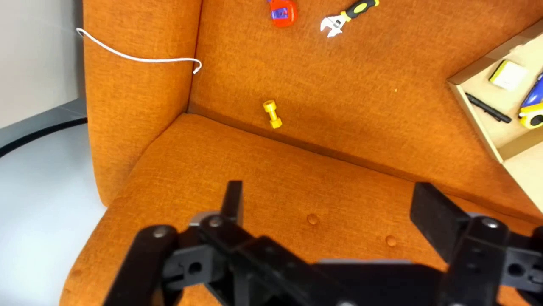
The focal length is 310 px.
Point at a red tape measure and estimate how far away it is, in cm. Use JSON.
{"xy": [283, 13], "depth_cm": 69.7}
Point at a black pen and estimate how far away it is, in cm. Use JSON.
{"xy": [488, 108], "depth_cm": 74.2}
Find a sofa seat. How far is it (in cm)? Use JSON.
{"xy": [382, 127], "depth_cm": 81.7}
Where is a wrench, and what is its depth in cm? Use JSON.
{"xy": [345, 17], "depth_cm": 70.6}
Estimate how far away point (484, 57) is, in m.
0.713
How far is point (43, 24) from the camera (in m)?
0.605
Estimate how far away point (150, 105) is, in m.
0.735
